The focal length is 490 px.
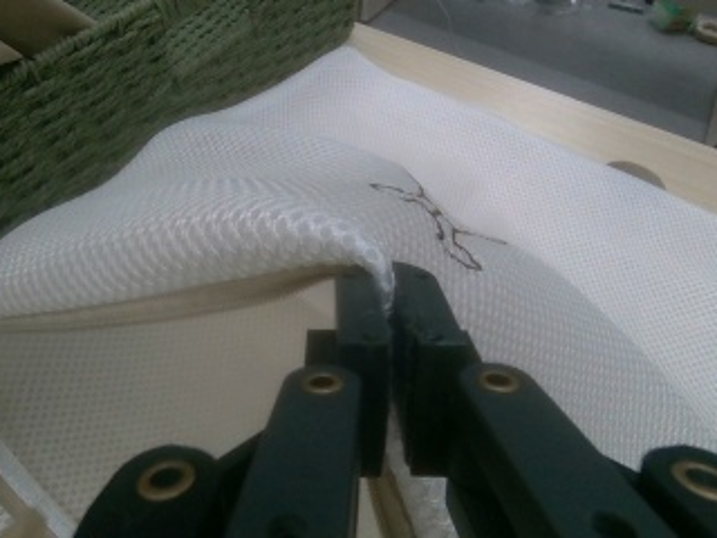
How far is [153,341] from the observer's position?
10.44 inches

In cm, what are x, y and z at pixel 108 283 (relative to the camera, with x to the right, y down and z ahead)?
(-6.1, 0.4, 11.5)

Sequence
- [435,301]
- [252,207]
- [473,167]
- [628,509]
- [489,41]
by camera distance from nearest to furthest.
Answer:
[628,509]
[435,301]
[252,207]
[473,167]
[489,41]

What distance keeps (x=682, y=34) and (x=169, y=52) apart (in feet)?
6.643

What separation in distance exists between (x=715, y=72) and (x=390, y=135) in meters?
1.750

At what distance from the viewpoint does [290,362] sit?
10.38 inches

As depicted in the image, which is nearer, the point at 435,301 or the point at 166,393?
the point at 435,301

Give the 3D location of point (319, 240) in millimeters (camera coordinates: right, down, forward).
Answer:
(-9, -6, 106)

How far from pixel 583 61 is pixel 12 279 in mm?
1813

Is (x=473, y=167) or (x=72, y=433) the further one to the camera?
(x=473, y=167)

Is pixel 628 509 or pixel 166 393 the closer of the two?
pixel 628 509

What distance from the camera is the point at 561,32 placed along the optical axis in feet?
5.533

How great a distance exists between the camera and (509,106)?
1.362 ft

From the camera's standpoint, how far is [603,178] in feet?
1.190

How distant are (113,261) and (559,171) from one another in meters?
0.332

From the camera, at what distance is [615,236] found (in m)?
0.332

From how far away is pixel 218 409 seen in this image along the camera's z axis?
9.76 inches

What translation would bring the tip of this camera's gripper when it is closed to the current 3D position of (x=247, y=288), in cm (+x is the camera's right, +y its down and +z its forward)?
(-3.1, -0.2, 0.6)

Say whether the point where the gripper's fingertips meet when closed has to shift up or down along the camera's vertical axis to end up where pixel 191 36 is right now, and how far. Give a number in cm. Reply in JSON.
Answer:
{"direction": "up", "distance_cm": 14.6}

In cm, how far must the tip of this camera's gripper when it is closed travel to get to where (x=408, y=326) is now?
3.0

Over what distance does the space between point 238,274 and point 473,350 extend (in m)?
0.059

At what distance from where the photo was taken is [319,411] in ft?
0.209

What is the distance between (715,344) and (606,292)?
6.3cm

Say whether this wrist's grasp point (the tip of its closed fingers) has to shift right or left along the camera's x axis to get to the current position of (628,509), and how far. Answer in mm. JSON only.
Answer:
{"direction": "right", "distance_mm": 24}

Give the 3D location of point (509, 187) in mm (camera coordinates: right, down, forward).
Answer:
(107, -58, 352)

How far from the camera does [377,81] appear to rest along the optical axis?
1.305 ft

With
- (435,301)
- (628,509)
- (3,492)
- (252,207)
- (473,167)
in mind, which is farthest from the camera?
(473,167)
